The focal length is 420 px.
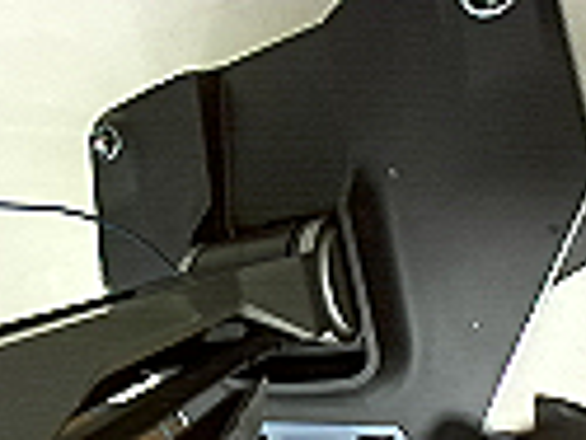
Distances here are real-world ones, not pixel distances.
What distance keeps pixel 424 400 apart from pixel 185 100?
46.5cm

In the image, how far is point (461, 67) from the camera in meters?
0.393

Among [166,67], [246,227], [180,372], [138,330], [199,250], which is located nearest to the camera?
[138,330]

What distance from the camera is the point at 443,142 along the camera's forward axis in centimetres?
39.9

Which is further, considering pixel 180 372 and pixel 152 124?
pixel 152 124

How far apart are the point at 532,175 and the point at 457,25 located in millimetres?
161

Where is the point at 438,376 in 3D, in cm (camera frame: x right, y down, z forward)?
(13.7, 14.8, 38.7)

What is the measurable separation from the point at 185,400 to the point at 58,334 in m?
0.081

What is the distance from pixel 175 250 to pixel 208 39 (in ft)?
1.629

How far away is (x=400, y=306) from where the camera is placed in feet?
1.334

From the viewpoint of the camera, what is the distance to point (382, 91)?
0.427 m

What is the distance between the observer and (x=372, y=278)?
42.0cm

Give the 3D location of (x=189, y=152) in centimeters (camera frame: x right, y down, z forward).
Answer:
(-13.4, -9.0, 57.2)

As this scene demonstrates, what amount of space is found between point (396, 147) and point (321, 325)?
190 mm

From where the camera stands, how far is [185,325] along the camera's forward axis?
0.794 ft

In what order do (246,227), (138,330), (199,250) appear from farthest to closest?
1. (246,227)
2. (199,250)
3. (138,330)

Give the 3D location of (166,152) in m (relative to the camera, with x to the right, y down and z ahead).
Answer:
(-0.170, -0.093, 0.594)

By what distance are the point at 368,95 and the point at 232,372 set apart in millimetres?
297

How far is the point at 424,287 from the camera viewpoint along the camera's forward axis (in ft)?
1.305

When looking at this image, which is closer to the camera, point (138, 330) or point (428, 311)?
point (138, 330)

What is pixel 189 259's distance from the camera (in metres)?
0.457

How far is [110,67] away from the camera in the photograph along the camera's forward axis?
1000 millimetres

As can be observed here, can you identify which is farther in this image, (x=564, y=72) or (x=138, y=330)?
(x=564, y=72)
